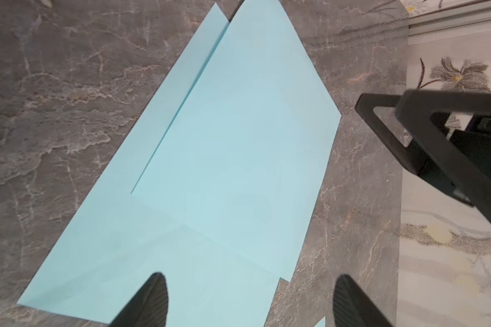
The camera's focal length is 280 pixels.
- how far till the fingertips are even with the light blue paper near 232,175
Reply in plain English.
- Estimated 0.114 m.
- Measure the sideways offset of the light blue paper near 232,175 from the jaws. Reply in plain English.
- 0.010 m left, more or less.
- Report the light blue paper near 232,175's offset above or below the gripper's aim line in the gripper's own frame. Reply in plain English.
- Move the gripper 0.034 m down.
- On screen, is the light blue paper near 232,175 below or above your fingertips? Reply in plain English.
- The light blue paper near 232,175 appears above the fingertips in the frame.
